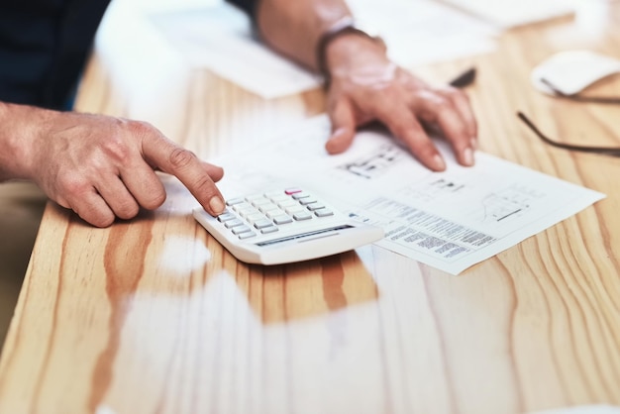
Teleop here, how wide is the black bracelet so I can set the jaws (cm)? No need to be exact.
6cm.

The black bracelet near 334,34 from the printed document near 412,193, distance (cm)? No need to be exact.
31cm.

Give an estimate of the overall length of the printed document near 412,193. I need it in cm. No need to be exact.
32cm.

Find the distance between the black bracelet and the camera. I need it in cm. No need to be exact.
130cm.

